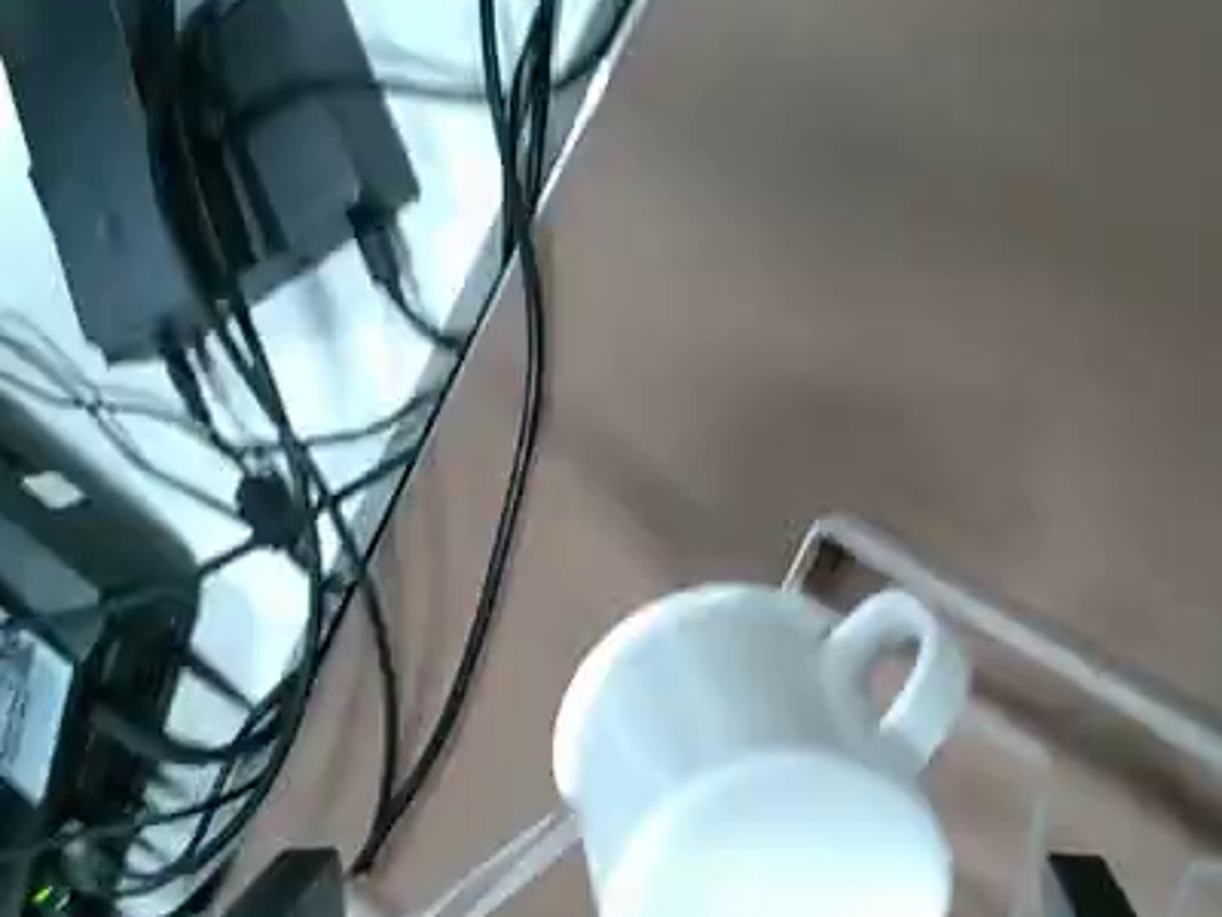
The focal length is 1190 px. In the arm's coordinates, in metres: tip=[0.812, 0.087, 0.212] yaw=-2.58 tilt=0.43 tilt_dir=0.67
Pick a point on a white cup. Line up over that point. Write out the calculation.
White cup: at (753, 814)
Where the gripper would land: (951, 638)
Gap right in the picture ≈ -0.016 m
Gap up in the picture ≈ -0.017 m
Picture right, in the arm's axes = (cos(yaw), sin(yaw)) = (cos(-2.58), sin(-2.58)) = (-0.846, -0.533)
Picture up, in the arm's axes = (-sin(yaw), cos(yaw)) = (0.533, -0.846)
Move = gap right · picture right + gap up · picture up = -0.016 · (-0.846, -0.533) + (-0.017) · (0.533, -0.846) = (0.004, 0.023) m
Target = tip + move = (0.812, 0.087) + (0.004, 0.023) = (0.816, 0.110) m
Distance to move = √(0.004² + 0.023²) = 0.023 m
Lined up to begin with (within 0.02 m)? 0.023 ≥ 0.02, so no
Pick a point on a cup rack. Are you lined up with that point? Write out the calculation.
Cup rack: at (1156, 780)
Where the gripper would land: (951, 638)
Gap right in the picture ≈ 0.032 m
Gap up in the picture ≈ -0.069 m
Picture right, in the arm's axes = (cos(yaw), sin(yaw)) = (cos(-2.58), sin(-2.58)) = (-0.846, -0.533)
Picture up, in the arm's axes = (-sin(yaw), cos(yaw)) = (0.533, -0.846)
Move = gap right · picture right + gap up · picture up = 0.032 · (-0.846, -0.533) + (-0.069) · (0.533, -0.846) = (-0.064, 0.041) m
Target = tip + move = (0.812, 0.087) + (-0.064, 0.041) = (0.748, 0.128) m
Distance to move = √((-0.064)² + 0.041²) = 0.076 m
Lined up (within 0.02 m)? 0.076 ≥ 0.02, so no
